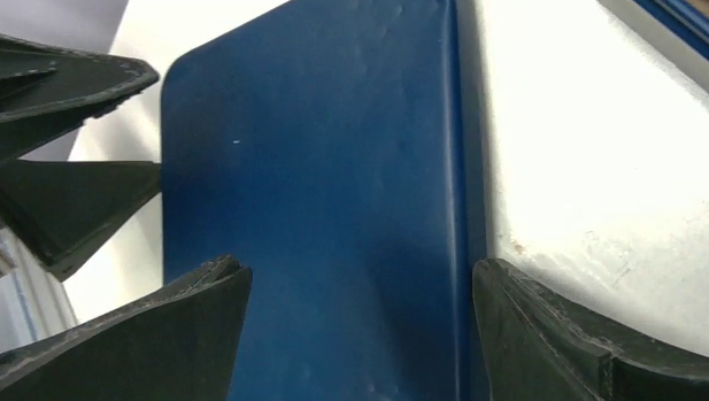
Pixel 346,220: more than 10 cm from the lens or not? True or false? true
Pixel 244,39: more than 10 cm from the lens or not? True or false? true
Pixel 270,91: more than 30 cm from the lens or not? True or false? false
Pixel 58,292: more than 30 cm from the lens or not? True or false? true
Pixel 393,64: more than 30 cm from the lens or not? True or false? false
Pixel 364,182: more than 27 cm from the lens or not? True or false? false
